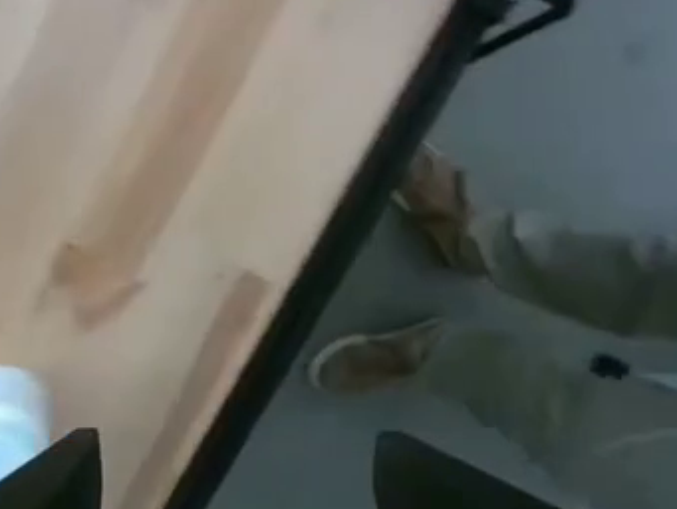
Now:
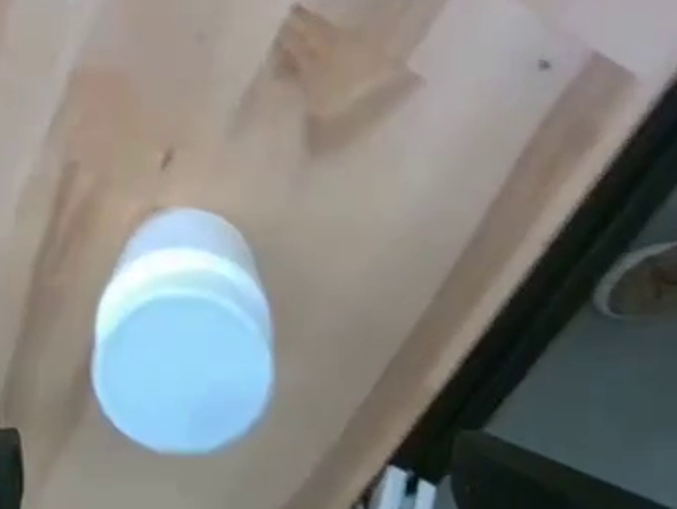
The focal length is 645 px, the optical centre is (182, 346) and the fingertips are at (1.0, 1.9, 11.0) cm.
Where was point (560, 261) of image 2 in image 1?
[242, 394]
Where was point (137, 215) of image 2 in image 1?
out of view
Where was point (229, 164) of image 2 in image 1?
[28, 336]
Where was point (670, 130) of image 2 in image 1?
[293, 316]
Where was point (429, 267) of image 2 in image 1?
[162, 398]
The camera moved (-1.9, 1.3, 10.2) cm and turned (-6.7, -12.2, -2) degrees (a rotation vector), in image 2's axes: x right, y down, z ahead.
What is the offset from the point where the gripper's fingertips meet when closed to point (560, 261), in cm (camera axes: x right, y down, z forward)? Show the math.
Match in image 1: (242, 394)
Lens distortion: small
With the camera's turn undone = (242, 394) rotated by (6.7, 12.2, 2) degrees = (385, 323)
Shift in x = 385 - 560 = -175 px
Pixels from centre = 385 - 182 = 203 px
Depth = (focal length · move right - pixels from centre · move ahead) / shift = (645 · (-1.9) - 203 · 10.2) / (-175) = (-1225.5 - 2070.6) / (-175) = -3296.1 / (-175) = 18.8 cm
Right of the camera = (x - centre x) · depth / focal length = (560 - 182) · 18.8 / 645 = 11.0 cm
Down from the camera = (y - centre y) · depth / focal length = (261 - 346) · 18.8 / 645 = -2.5 cm
Offset = (right, down, depth) - fingertips = (11.0, -2.5, 18.8) - (1.0, 1.9, 11.0) = (10.0, -4.4, 7.8) cm
Would the fingertips close on that exact spot? no
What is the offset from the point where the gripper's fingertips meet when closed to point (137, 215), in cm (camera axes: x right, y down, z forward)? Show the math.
Match in image 1: out of view, so can't triangulate
Depth by eye ≈ 18.5 cm
Right of the camera = (x - centre x) · depth / focal length = (137 - 182) · 18.5 / 645 = -1.3 cm
Down from the camera = (y - centre y) · depth / focal length = (215 - 346) · 18.5 / 645 = -3.8 cm
Offset = (right, down, depth) - fingertips = (-1.3, -3.8, 18.5) - (1.0, 1.9, 11.0) = (-2.3, -5.7, 7.5) cm
Would the fingertips close on that exact spot? no
